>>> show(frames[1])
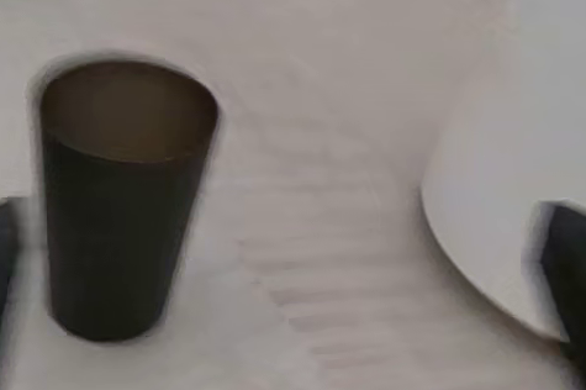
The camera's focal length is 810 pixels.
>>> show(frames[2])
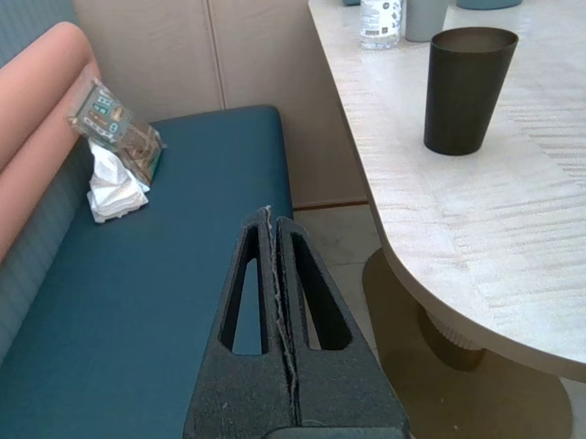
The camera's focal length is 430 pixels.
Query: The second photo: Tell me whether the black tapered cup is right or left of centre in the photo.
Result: right
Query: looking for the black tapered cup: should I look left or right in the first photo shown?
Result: left
